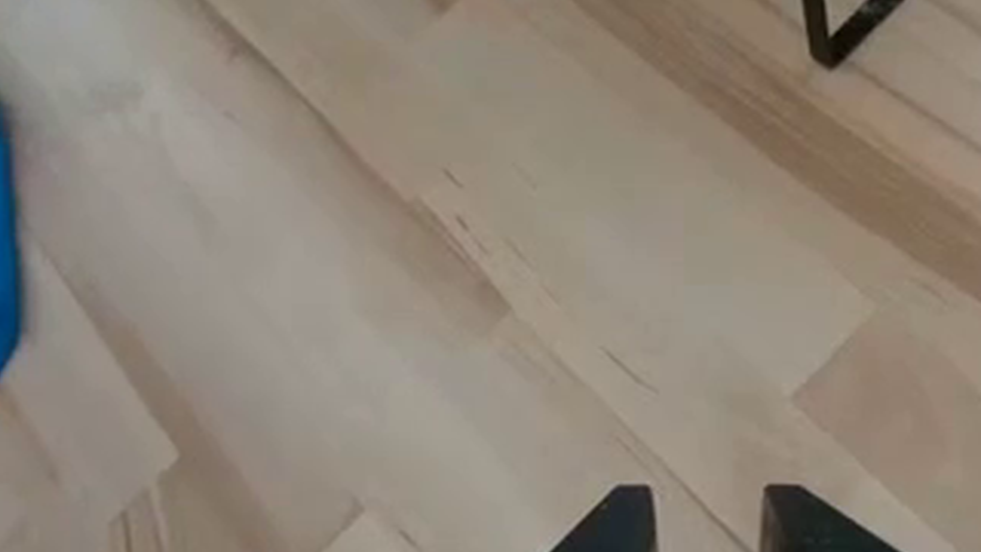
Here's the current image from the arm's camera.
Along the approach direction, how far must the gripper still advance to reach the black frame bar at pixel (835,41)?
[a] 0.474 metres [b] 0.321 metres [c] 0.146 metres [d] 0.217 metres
[b]
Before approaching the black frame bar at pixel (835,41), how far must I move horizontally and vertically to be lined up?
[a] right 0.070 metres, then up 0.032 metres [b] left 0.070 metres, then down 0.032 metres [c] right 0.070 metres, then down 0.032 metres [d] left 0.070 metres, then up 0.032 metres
[a]
